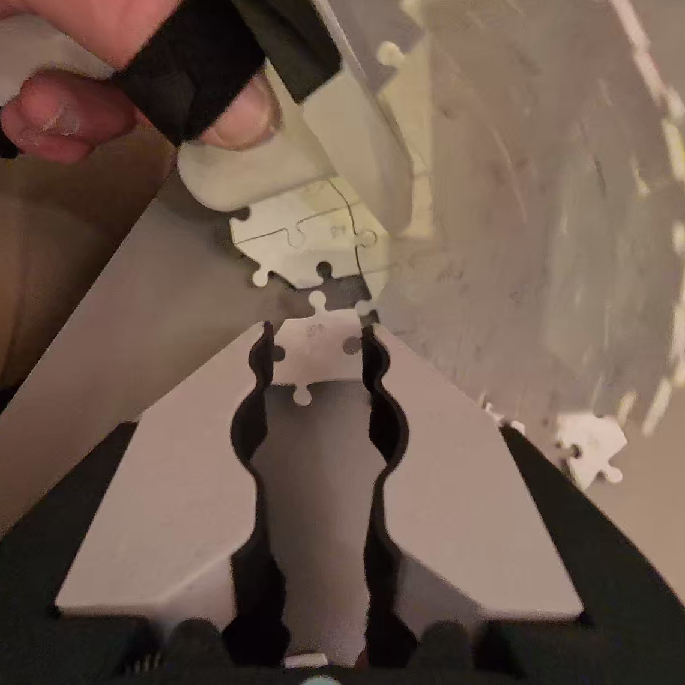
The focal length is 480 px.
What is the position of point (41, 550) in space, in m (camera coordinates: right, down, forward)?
(-0.043, 0.030, 0.065)

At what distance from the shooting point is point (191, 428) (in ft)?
0.294

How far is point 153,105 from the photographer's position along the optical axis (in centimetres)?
12.0

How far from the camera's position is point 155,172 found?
213 mm

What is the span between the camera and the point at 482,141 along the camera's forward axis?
5.35 inches

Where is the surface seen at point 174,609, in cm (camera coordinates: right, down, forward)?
(-2.2, 3.5, 6.0)

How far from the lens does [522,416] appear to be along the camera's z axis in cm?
13.9

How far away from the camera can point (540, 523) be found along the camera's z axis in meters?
0.075

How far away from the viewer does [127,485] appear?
0.251 ft

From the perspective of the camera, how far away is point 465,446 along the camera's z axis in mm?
89

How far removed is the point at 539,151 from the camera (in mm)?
123

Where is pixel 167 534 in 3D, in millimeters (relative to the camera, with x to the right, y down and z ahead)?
(-26, 29, 69)

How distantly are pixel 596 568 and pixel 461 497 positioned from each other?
2.0cm
